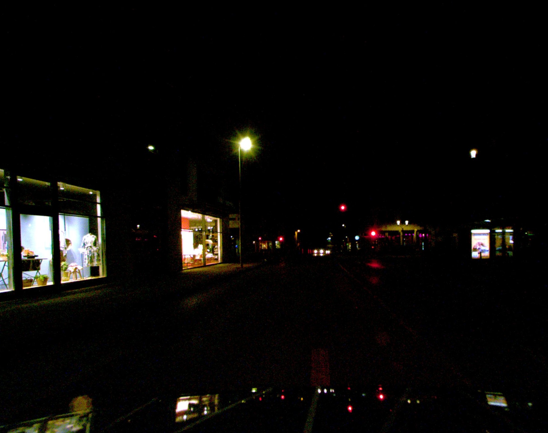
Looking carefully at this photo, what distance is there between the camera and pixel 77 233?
1144cm

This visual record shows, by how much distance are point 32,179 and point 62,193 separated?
9.65 ft

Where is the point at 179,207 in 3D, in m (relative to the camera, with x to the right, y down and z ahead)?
(-4.99, -0.38, 16.56)

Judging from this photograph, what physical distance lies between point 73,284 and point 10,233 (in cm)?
262

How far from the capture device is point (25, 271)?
9.08 m

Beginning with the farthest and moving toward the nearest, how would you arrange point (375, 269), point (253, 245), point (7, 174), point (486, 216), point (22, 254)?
point (253, 245), point (486, 216), point (375, 269), point (22, 254), point (7, 174)

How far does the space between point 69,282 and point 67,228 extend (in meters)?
1.93

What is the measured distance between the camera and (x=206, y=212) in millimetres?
19108

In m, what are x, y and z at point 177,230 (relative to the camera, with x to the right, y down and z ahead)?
(-5.08, 0.88, 16.20)

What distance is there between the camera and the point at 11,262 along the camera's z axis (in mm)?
8460

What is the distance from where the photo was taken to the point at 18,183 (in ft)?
29.9

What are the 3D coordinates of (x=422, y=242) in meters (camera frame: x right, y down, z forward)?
(19.01, 3.30, 31.51)

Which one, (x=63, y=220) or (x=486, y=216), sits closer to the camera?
(x=63, y=220)

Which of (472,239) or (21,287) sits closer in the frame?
(21,287)

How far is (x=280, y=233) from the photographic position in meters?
53.5

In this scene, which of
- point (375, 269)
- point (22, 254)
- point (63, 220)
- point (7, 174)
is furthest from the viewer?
point (375, 269)

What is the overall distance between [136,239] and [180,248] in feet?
6.88

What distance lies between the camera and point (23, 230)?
971 centimetres

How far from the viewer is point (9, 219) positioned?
857 centimetres

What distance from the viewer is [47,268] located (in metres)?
10.3

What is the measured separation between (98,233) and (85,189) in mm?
1705

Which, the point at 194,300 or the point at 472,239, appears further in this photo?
the point at 472,239

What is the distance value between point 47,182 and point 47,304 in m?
3.69
